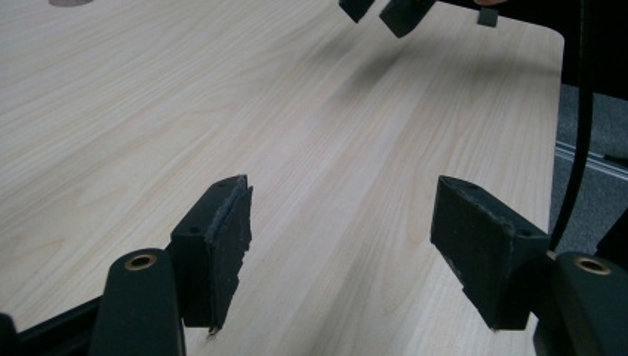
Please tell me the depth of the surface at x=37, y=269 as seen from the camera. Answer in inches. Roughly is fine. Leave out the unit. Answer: 7
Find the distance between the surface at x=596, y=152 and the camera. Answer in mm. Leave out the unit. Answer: 1131
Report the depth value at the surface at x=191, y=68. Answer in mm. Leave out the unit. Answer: 286
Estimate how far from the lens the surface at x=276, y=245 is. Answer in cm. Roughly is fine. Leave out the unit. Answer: 18
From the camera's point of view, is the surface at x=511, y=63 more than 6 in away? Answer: yes
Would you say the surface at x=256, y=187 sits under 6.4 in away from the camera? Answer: no
